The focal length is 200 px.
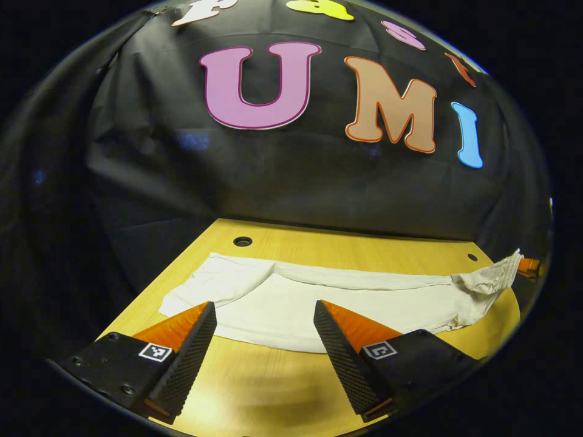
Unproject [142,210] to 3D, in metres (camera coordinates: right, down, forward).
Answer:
(-0.484, -0.034, 0.499)

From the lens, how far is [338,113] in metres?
0.408

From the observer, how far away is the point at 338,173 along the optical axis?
50.4cm

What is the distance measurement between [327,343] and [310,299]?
25.4 centimetres

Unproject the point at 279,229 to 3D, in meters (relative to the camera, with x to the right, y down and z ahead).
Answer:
(-0.038, 0.041, 0.622)

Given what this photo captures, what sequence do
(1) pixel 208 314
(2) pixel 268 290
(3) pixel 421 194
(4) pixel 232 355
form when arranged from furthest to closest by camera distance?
(3) pixel 421 194 → (2) pixel 268 290 → (4) pixel 232 355 → (1) pixel 208 314

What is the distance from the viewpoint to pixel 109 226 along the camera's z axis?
17.70 inches

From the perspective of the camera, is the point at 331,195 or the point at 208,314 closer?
the point at 208,314

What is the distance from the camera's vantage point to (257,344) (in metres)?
0.237

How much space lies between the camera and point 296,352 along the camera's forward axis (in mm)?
229

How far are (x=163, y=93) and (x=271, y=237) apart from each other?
606 millimetres

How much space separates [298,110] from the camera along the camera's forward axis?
40.6cm

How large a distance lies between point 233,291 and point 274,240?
24.3 cm

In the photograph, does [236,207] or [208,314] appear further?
[236,207]

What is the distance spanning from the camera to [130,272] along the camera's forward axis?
1.802 ft

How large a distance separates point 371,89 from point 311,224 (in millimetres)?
494

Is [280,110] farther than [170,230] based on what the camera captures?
No

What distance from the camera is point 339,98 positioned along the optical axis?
0.383 metres

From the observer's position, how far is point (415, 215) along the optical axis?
55.2cm

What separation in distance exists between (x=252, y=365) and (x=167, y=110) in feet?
2.282

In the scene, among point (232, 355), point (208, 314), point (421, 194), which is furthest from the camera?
point (421, 194)

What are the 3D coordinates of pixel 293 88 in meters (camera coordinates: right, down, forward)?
(0.020, -0.357, 0.372)

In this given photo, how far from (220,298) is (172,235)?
412mm
